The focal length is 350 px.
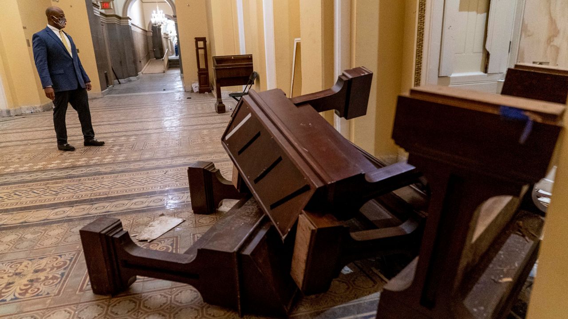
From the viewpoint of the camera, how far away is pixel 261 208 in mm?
1811

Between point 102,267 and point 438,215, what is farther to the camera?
point 102,267

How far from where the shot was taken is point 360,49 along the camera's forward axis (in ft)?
10.5

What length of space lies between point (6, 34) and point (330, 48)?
8428 mm

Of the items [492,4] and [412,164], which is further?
[492,4]

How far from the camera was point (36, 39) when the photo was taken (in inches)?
176

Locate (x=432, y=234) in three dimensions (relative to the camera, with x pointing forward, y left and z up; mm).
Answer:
(1046, -443, -224)

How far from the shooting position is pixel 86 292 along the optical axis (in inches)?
76.4

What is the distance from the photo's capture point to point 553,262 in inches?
34.5

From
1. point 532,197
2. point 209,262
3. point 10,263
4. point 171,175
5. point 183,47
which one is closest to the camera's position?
point 209,262

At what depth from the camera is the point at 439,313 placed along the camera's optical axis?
3.65ft

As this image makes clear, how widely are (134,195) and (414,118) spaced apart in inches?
117

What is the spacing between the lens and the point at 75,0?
1048 centimetres

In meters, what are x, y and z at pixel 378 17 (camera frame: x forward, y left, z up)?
(3.15, -0.85, 1.27)

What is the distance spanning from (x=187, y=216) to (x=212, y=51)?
379 inches

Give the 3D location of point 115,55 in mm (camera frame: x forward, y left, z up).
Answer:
(15367, 7358, 4566)

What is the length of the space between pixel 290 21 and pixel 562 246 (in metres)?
5.58

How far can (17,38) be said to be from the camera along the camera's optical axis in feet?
26.7

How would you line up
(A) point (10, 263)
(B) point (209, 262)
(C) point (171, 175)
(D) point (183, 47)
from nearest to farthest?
(B) point (209, 262) → (A) point (10, 263) → (C) point (171, 175) → (D) point (183, 47)

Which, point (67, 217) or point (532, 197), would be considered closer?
point (532, 197)

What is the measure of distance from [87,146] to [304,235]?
487 cm

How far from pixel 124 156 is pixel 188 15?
880 centimetres

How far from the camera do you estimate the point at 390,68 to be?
3.32 meters
